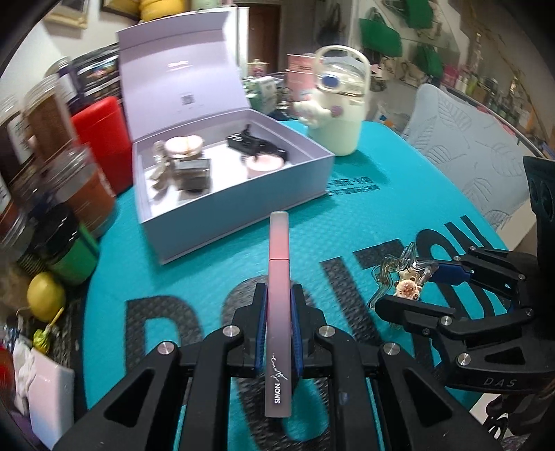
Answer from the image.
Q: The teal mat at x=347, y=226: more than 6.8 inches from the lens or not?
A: yep
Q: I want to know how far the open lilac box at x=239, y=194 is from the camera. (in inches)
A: 7.7 inches
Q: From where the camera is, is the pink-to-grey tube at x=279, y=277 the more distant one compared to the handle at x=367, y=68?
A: nope
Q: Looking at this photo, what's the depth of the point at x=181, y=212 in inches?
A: 6.7 inches
